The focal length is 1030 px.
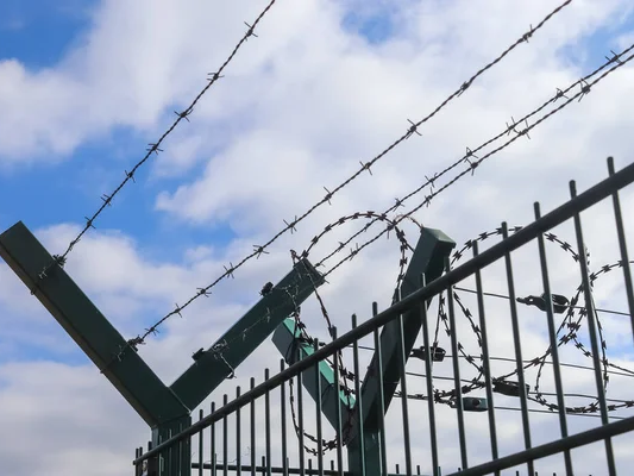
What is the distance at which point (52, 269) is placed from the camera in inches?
295

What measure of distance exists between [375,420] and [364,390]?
9.8 inches

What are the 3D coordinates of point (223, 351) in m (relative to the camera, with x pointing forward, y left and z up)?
(7.61, 0.69, -0.84)

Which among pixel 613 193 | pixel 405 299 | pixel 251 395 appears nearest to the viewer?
pixel 613 193

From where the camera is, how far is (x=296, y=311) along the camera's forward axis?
752 cm

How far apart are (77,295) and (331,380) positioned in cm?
198

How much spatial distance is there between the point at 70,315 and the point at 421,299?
410 centimetres

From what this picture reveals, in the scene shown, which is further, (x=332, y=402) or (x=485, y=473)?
(x=332, y=402)

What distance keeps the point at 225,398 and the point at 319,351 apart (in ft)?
3.80

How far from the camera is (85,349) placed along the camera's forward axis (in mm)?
7415

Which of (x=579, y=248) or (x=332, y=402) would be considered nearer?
(x=579, y=248)

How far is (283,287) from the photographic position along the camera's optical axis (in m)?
7.57

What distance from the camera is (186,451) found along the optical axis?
21.7 ft

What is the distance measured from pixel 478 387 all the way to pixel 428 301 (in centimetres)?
215

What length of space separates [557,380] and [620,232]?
52 centimetres

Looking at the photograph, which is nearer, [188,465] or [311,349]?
[188,465]

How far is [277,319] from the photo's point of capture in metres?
7.75

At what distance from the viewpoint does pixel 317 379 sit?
4.73 meters

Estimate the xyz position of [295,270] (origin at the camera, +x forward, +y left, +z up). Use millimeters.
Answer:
(7441, 155, -236)

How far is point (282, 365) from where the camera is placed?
5.13 meters

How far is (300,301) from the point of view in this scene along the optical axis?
24.7 ft

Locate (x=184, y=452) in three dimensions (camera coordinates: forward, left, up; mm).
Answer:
(6616, 847, -1378)

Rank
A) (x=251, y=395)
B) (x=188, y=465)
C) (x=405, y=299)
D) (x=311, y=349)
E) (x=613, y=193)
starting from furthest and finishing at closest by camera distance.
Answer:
1. (x=311, y=349)
2. (x=188, y=465)
3. (x=251, y=395)
4. (x=405, y=299)
5. (x=613, y=193)
